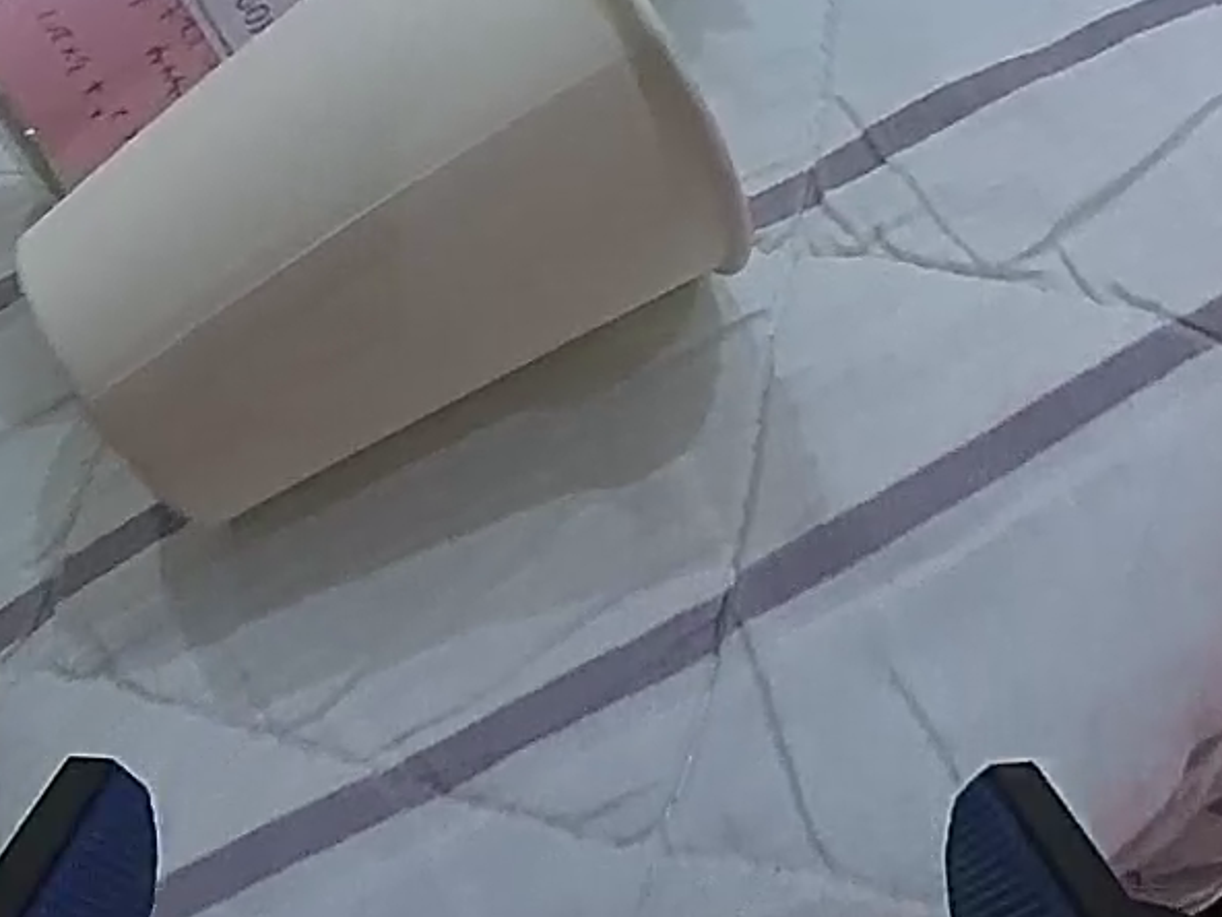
Q: Any idea how wide the white paper cup at column 469, row 160 is?
Options: 5.6 cm | 10.8 cm | 1.5 cm | 2.9 cm
A: 5.6 cm
Q: longest dimension the white paper cup at column 469, row 160
Options: 8.5 cm | 15.9 cm | 29.8 cm
A: 8.5 cm
